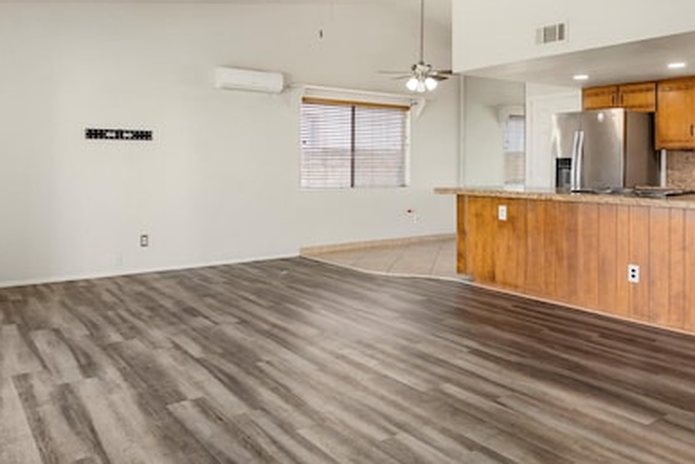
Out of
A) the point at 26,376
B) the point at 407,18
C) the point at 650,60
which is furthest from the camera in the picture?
the point at 407,18

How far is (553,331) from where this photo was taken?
4147mm

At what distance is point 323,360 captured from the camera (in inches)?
146

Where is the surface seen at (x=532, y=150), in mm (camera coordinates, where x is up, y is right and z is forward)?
(1122, 2529, 7789)

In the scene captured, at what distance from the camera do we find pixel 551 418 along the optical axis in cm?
278

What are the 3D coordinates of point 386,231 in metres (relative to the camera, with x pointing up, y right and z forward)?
(0.03, 0.59, 8.71)

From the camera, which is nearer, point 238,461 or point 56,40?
point 238,461

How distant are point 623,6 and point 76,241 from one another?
566cm

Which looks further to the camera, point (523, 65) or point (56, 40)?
point (56, 40)

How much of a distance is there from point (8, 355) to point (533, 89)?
6.52 metres

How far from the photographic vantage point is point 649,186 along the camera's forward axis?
6.00 metres

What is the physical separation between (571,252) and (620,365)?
149 centimetres

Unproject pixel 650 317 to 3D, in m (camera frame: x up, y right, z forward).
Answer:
(-0.63, 2.25, 4.25)

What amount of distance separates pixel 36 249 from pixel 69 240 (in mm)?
296

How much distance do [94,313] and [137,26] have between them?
10.8 ft

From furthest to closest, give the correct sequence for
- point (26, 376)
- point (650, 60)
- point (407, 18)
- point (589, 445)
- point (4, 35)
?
point (407, 18)
point (4, 35)
point (650, 60)
point (26, 376)
point (589, 445)

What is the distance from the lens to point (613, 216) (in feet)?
14.5

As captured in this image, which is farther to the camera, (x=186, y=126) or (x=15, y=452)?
(x=186, y=126)

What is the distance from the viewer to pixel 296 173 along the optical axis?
306 inches

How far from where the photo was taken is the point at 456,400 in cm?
304

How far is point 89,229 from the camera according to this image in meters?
6.49

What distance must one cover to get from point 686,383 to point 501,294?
2.27 meters

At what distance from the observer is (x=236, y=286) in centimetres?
598
